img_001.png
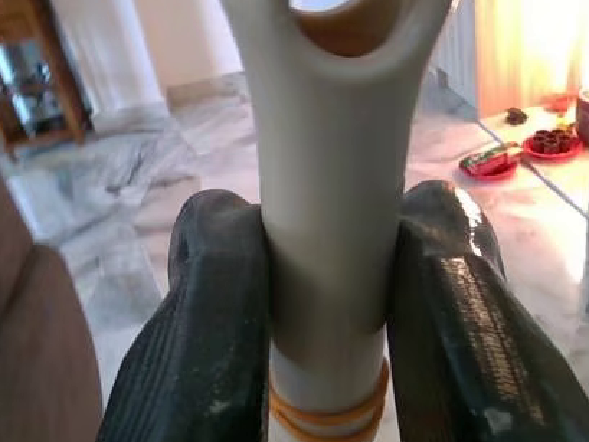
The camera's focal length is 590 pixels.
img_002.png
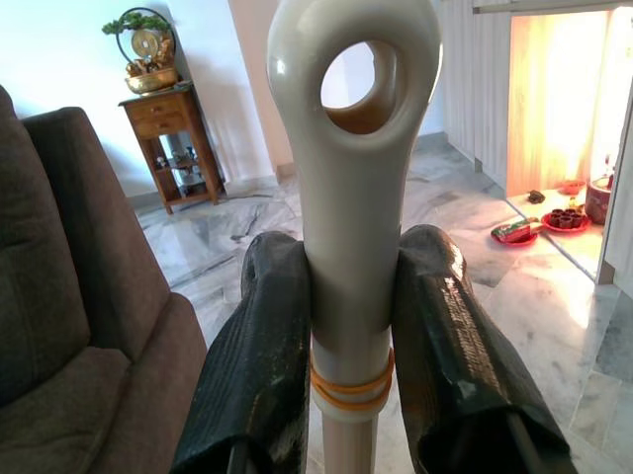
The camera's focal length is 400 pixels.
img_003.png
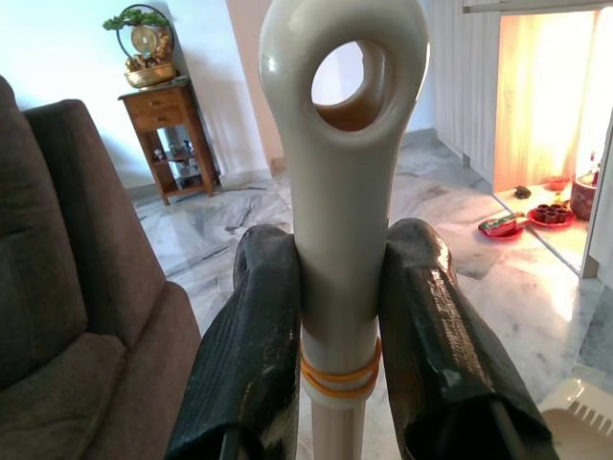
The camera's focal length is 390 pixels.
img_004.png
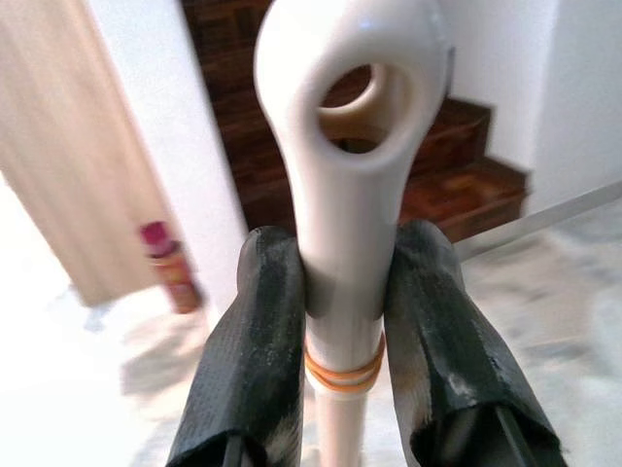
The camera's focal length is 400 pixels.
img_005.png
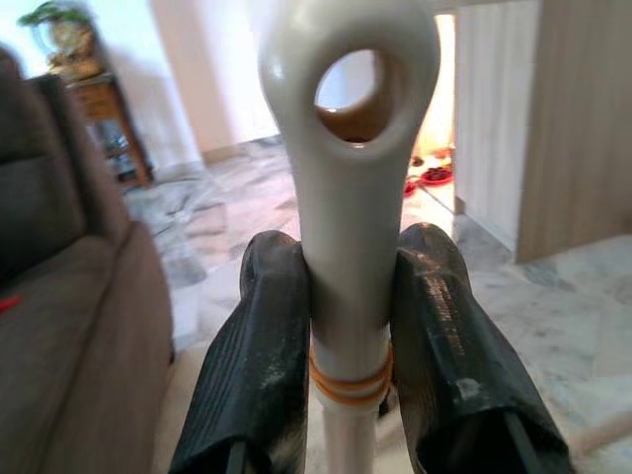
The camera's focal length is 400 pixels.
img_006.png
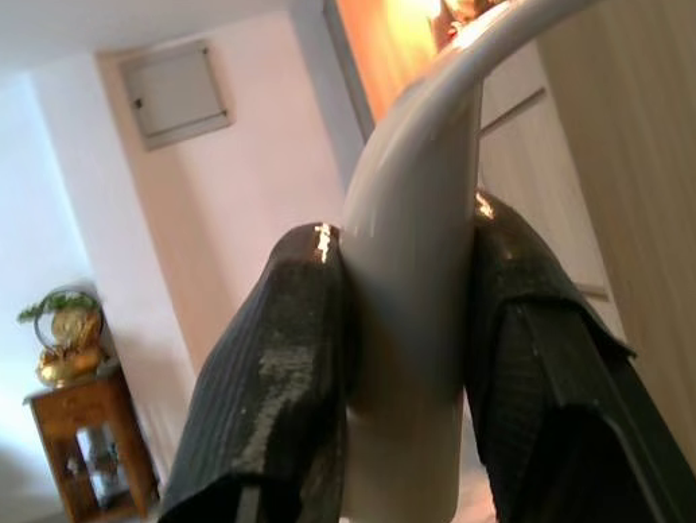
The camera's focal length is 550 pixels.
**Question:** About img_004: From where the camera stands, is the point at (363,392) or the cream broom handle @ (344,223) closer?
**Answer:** The cream broom handle @ (344,223).

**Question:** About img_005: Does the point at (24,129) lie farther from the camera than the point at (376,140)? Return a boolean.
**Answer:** true

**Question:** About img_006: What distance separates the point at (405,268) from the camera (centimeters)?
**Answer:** It's about 7.5 cm away.

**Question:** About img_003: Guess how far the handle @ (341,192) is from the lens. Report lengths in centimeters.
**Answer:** Estimated at 7.2 cm.

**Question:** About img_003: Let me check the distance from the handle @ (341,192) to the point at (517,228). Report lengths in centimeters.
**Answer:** Looks like 147.4 cm.

